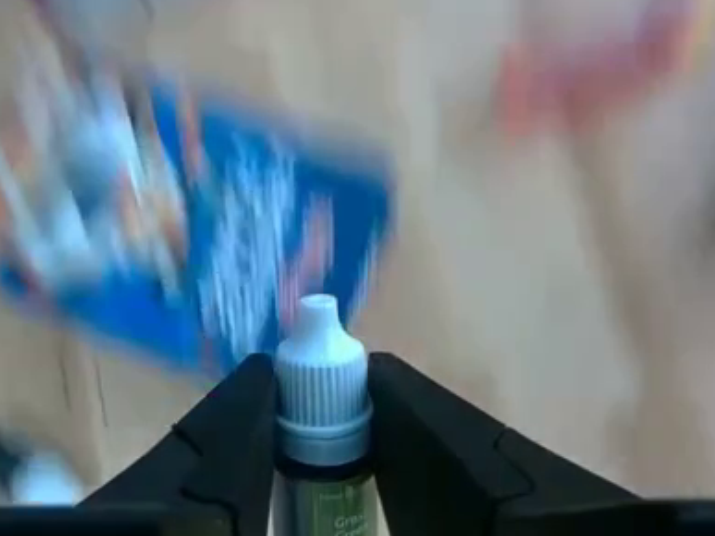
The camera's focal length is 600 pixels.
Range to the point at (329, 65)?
21.7 centimeters
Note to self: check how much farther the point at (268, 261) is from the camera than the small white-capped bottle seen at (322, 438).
7.3 centimeters
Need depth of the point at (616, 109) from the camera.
21.3 centimeters
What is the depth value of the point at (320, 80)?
21.6 centimeters
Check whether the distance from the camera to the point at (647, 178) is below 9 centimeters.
no
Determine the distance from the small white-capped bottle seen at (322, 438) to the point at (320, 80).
15.4 centimeters
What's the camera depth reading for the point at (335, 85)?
21.5 centimeters
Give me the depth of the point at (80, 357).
19.9 centimeters
